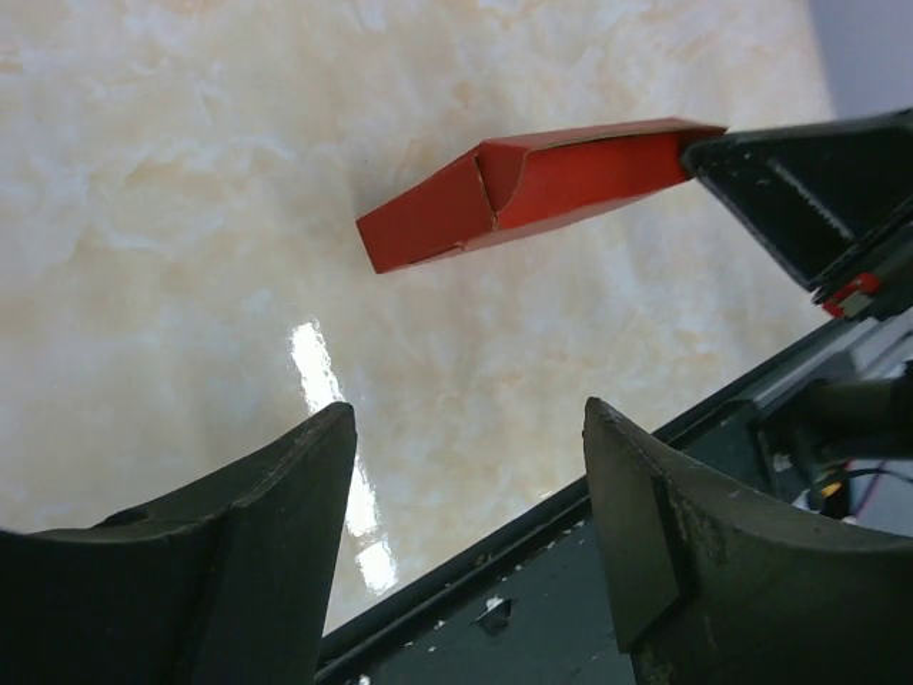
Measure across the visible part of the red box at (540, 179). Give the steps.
Physical size ≈ 16.0 cm
Edge pixels: (359, 225), (719, 135)
Size in pixels = √((719 - 359)² + (225 - 135)²) = 371 px
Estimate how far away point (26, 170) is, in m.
0.17
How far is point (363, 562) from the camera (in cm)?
21.9
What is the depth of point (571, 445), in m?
0.30
